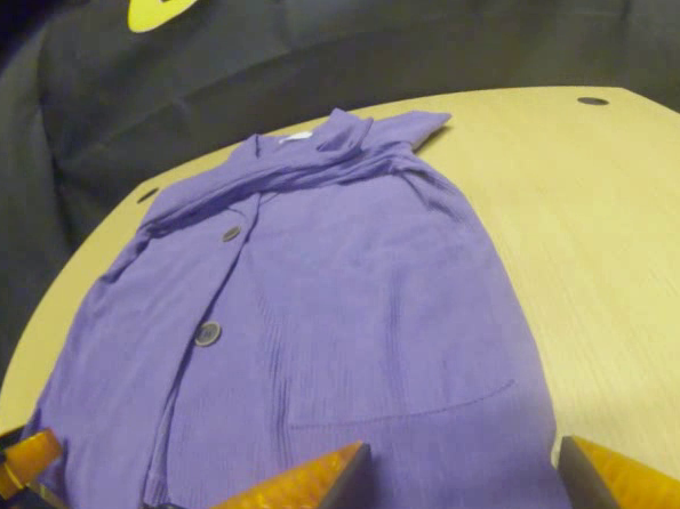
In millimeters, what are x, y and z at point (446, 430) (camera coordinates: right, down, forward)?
(42, 88, 139)

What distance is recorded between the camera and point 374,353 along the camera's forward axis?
0.187m

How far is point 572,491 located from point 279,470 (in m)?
0.134

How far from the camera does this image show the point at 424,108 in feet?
1.874

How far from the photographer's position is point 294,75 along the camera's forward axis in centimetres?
64.9

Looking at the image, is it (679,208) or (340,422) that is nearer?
(340,422)

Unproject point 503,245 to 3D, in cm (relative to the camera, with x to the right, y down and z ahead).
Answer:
(11.0, -0.9, 23.3)

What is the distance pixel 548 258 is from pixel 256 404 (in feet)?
0.676

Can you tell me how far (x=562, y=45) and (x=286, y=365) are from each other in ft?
2.421

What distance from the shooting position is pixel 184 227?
1.384ft

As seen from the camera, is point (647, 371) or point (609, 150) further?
point (609, 150)

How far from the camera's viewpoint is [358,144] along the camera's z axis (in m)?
0.364

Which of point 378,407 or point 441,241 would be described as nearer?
point 378,407

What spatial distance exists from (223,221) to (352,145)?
15.9 centimetres

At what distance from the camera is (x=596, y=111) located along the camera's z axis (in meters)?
0.412

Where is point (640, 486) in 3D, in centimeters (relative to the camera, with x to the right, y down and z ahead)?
(8.5, 8.1, 6.1)

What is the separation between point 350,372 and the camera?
0.183 metres

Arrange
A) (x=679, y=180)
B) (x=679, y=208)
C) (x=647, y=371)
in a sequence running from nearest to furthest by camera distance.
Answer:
(x=647, y=371) < (x=679, y=208) < (x=679, y=180)

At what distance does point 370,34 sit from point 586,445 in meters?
0.724

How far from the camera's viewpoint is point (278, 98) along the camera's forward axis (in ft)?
2.246

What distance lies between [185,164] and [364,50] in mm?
479

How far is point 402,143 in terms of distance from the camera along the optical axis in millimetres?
368

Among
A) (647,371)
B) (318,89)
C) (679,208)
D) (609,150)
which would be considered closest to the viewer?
(647,371)
